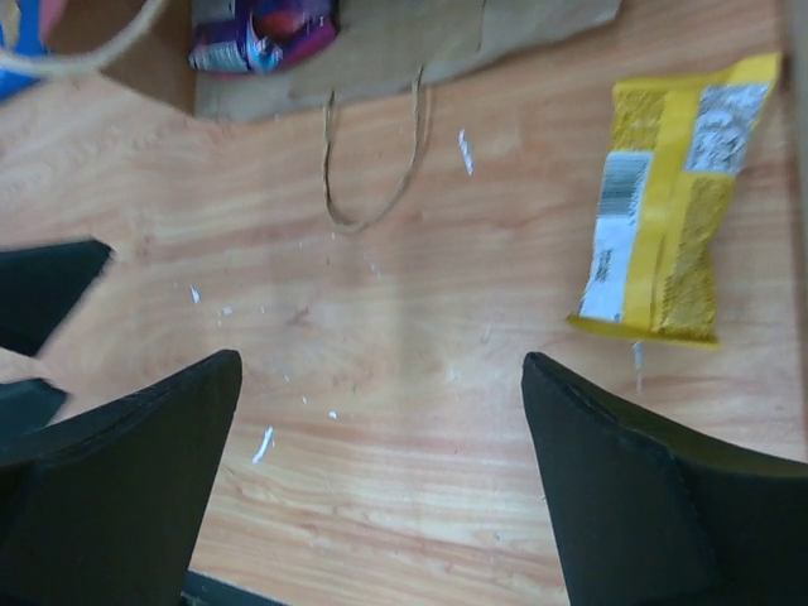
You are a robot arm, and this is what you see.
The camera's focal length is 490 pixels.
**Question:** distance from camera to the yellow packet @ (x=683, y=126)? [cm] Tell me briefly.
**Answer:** Estimated at 21.0 cm.

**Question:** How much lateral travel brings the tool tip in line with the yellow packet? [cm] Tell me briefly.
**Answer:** Just about 12.9 cm right.

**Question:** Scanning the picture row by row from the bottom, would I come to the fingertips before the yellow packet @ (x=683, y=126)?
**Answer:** Yes.

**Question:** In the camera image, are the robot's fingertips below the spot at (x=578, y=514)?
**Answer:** No.

